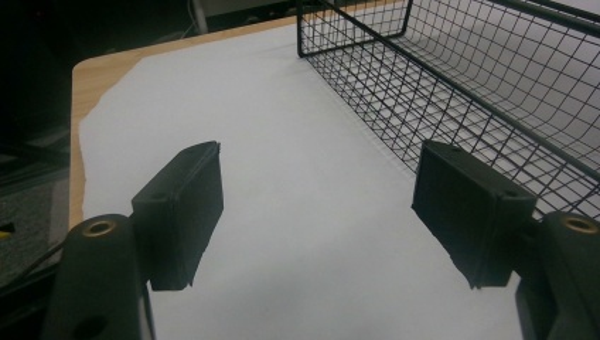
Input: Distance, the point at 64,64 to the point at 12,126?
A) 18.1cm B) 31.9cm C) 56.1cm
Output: B)
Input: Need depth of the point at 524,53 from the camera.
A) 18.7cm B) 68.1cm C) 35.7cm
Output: C)
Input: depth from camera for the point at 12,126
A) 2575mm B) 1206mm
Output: B)
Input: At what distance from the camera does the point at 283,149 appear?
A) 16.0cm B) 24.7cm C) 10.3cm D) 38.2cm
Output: B)
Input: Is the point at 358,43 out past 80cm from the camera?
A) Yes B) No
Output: B)
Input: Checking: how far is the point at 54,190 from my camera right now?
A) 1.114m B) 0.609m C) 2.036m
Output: A)
